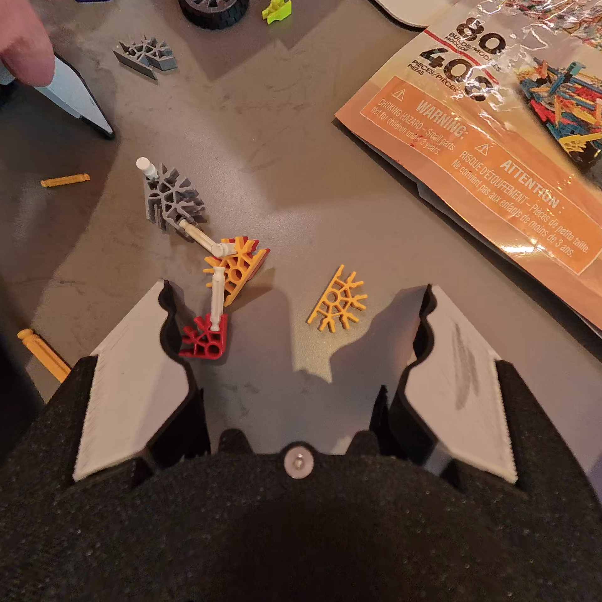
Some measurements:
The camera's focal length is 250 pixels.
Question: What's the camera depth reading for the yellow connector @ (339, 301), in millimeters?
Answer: 136

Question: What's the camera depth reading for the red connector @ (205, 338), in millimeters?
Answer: 136

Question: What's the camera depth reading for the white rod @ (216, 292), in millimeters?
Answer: 127

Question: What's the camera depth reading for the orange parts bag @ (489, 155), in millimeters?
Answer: 138

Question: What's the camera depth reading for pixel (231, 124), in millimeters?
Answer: 157

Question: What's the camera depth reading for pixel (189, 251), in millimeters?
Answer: 146

